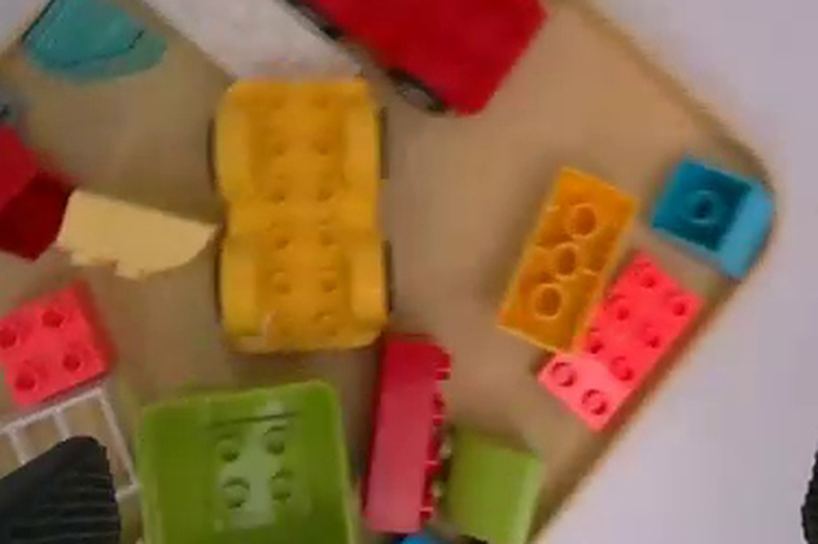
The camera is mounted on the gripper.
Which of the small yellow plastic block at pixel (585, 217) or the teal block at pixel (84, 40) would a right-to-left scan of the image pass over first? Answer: The small yellow plastic block
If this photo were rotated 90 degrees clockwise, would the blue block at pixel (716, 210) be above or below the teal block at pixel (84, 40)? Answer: Below
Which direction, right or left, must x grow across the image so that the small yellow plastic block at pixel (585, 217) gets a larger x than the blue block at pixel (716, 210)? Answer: Left
